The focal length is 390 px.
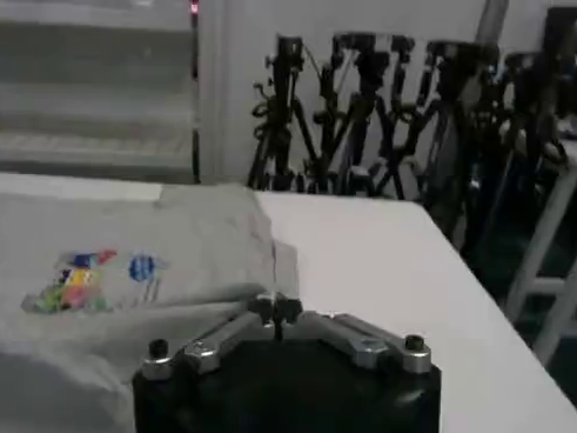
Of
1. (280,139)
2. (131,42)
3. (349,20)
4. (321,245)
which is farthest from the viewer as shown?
(349,20)

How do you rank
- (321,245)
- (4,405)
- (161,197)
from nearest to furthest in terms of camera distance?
(4,405)
(321,245)
(161,197)

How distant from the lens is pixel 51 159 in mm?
1118

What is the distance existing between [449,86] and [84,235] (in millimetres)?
1142

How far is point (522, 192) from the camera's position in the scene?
1.296 metres

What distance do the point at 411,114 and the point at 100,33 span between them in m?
1.133

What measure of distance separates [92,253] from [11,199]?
27.7cm

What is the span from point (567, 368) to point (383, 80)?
110.8 centimetres

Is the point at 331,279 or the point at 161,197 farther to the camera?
the point at 161,197

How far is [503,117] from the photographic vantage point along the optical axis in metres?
1.333

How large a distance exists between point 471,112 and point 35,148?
141.6cm

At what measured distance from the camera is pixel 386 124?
4.406 ft

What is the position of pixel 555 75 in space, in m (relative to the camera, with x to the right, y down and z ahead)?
(0.785, -0.413, 1.197)

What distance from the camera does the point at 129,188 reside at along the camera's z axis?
30.95 inches

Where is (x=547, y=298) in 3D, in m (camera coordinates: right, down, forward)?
(0.970, 0.308, 1.509)

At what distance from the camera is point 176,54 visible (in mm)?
1352

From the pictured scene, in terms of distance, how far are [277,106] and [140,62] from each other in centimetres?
56.5

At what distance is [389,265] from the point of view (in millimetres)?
614

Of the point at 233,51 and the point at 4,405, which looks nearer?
the point at 4,405

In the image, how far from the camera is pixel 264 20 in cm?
149.0

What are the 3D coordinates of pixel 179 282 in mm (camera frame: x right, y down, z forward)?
(-147, 89, 512)

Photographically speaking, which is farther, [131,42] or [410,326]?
[131,42]

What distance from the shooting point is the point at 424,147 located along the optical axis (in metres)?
1.626
